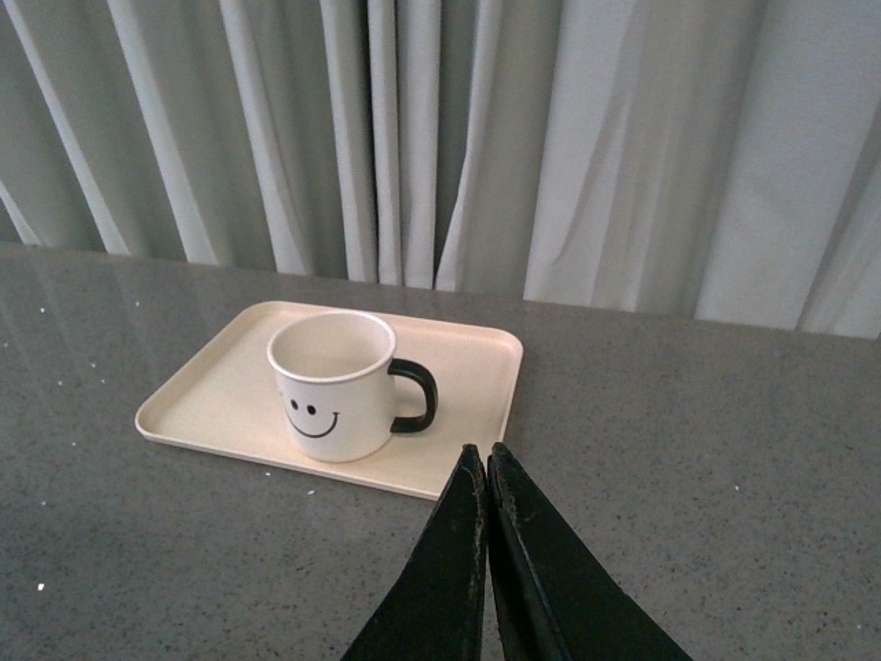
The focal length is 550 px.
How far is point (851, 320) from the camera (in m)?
0.553
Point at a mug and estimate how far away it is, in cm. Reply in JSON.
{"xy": [335, 364], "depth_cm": 46.1}
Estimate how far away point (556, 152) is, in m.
0.521
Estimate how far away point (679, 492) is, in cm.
39.9
